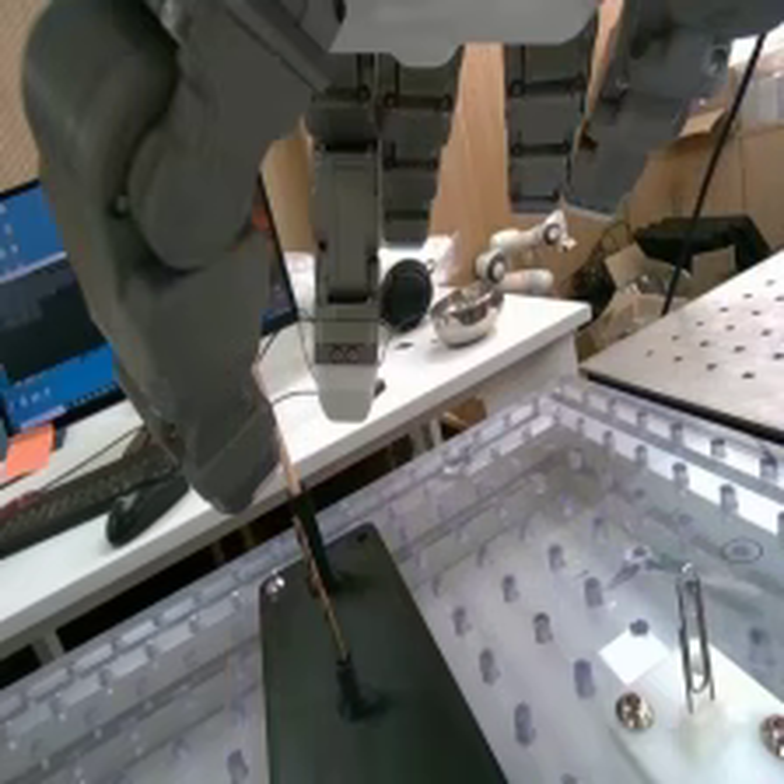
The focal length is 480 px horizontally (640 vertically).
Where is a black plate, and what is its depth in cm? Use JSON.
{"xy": [376, 673], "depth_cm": 18.6}
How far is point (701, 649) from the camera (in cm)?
13.5
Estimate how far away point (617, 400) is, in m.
0.31
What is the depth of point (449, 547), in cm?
25.1
